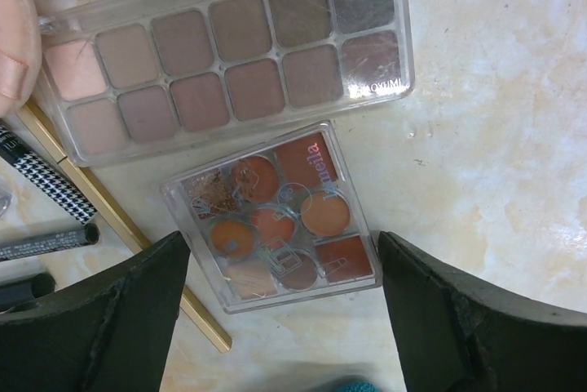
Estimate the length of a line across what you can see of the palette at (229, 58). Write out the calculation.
Actual size ≈ 13.8 cm
Edges: (41, 92), (408, 27)
Size in the image = sqrt((408 - 41)^2 + (92 - 27)^2) = 373 px
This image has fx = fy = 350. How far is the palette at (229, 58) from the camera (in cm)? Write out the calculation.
Distance from the camera = focal length * actual size / size in the image = 350 * 13.8 / 373 = 12.9 cm
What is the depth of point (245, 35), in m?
0.124
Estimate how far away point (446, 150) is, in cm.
13.7
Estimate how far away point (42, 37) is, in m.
0.128
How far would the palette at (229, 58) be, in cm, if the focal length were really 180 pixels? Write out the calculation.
Distance from the camera = focal length * actual size / size in the image = 180 * 13.8 / 373 = 6.7 cm
